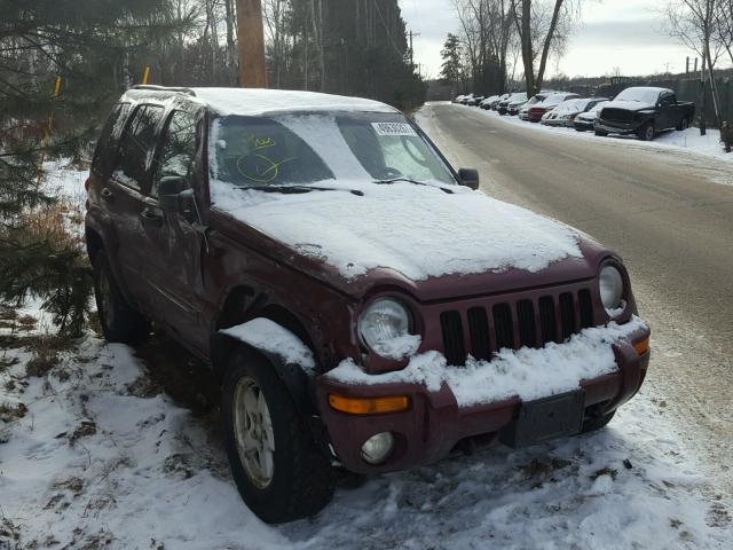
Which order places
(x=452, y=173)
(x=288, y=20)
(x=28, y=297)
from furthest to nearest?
(x=288, y=20), (x=28, y=297), (x=452, y=173)

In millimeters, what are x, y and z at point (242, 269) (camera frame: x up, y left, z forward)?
(24, 589, 3299)

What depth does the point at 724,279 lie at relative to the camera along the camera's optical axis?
6.67m

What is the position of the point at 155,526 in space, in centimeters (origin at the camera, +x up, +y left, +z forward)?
(-109, 91, 300)

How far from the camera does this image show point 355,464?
264cm

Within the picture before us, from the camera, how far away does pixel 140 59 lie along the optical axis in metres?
5.42

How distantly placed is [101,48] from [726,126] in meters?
19.5

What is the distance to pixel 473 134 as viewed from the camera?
2820 centimetres

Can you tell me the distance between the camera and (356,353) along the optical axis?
263 cm

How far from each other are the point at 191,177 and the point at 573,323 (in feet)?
7.19

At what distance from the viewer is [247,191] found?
12.2 ft

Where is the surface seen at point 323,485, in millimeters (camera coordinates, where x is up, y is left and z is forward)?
(-874, 179, 2893)

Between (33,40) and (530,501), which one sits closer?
(530,501)

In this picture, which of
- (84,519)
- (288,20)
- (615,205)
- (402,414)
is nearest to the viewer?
(402,414)

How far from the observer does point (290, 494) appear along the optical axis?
2.84 m

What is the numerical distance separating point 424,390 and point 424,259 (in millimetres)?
590

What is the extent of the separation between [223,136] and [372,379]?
1987mm

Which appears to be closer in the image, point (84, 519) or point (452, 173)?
point (84, 519)

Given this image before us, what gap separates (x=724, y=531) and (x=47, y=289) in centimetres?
445

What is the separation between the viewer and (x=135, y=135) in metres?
4.91

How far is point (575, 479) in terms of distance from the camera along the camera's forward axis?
322cm

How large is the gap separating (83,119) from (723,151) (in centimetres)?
1951
